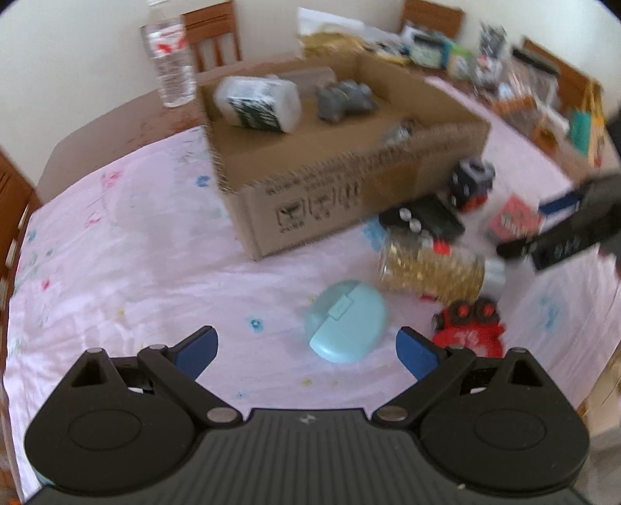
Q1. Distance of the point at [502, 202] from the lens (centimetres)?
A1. 25.7

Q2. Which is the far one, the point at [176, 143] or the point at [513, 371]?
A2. point at [176, 143]

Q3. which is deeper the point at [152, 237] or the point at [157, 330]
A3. point at [152, 237]

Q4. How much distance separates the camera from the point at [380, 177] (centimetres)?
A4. 20.7

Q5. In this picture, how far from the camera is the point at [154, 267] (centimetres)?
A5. 22.4

